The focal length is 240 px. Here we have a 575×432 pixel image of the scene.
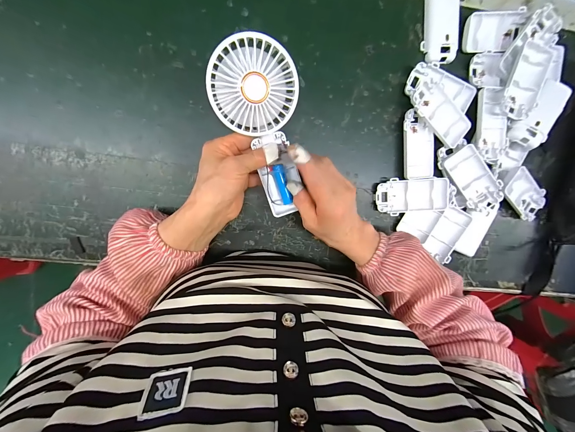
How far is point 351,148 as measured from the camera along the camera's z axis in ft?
1.108

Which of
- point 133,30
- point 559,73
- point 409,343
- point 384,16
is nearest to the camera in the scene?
point 409,343

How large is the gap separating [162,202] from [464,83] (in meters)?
0.439

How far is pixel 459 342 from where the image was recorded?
0.876 ft

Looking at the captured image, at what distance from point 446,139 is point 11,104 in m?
0.545

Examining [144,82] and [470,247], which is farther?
[470,247]

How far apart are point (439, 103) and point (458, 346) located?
0.984ft

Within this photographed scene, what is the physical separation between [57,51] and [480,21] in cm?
53.3

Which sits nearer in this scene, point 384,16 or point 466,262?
point 384,16

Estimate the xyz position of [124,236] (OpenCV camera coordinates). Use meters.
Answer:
(-0.164, 0.021, 0.245)

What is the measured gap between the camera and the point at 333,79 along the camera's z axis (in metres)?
0.322

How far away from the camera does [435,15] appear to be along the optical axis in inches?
12.52

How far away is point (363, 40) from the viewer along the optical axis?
1.051 feet

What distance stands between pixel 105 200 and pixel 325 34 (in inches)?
14.09

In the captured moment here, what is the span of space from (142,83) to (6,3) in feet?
0.529

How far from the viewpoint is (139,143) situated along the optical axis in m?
0.311

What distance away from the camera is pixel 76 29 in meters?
0.284

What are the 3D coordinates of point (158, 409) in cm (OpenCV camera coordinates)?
(-7.8, 11.7, 14.7)

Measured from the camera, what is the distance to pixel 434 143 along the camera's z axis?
341 millimetres

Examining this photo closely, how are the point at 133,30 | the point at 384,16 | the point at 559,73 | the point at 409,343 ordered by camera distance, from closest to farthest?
the point at 409,343 → the point at 133,30 → the point at 384,16 → the point at 559,73

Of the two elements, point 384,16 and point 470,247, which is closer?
point 384,16

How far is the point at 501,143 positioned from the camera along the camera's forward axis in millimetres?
343

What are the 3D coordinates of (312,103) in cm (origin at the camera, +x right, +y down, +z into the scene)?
(3.3, -15.0, 32.5)
